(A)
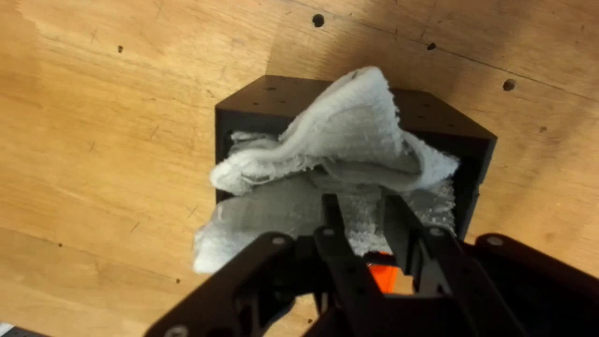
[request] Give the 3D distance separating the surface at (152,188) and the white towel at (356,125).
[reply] 0.265 m
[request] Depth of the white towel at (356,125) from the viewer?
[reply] 0.138 m
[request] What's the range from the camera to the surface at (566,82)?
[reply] 0.268 m
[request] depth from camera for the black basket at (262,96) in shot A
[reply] 0.199 m
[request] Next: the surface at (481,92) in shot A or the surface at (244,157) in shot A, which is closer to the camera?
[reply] the surface at (244,157) in shot A
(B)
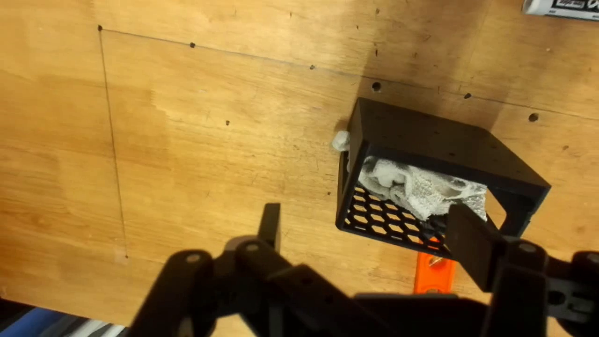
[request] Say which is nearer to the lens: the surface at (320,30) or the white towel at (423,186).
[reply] the white towel at (423,186)
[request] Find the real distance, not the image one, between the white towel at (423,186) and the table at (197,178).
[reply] 0.273 m
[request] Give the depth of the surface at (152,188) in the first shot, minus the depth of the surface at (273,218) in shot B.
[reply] 0.199 m
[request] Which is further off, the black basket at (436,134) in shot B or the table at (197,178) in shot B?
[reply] the table
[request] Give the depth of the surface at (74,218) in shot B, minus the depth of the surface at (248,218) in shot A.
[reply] 0.320 m
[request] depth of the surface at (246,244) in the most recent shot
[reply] 0.118 m
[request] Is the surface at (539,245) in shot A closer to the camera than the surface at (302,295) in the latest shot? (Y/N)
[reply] N
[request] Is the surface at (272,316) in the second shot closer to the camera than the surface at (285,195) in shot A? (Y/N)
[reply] Y
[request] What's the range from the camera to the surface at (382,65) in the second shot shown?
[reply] 0.344 m
